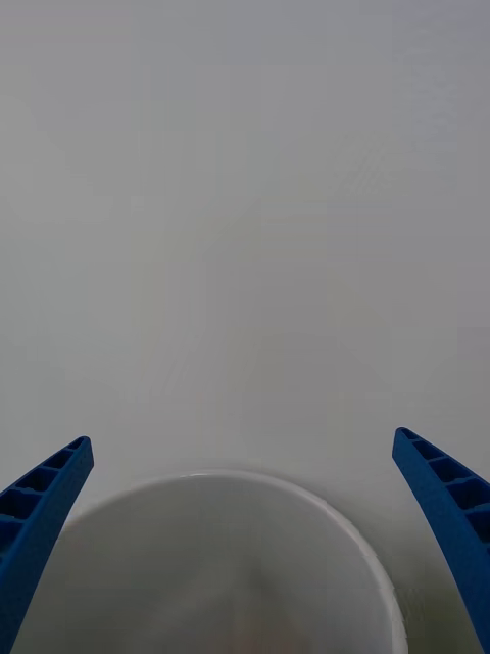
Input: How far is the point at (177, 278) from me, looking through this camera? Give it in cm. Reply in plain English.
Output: The point at (177, 278) sits about 27.8 cm away.
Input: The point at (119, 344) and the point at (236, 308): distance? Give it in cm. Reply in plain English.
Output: ~11.7 cm
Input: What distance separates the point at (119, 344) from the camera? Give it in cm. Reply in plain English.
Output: It's roughly 32.2 cm from the lens.
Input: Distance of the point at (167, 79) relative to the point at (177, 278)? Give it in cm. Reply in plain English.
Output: They're about 12.6 cm apart.
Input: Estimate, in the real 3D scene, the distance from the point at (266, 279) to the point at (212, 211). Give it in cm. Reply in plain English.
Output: Roughly 5.6 cm in a straight line.
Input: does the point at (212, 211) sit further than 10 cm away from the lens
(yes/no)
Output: Yes.
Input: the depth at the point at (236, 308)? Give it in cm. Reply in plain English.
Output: Its depth is about 26.0 cm.
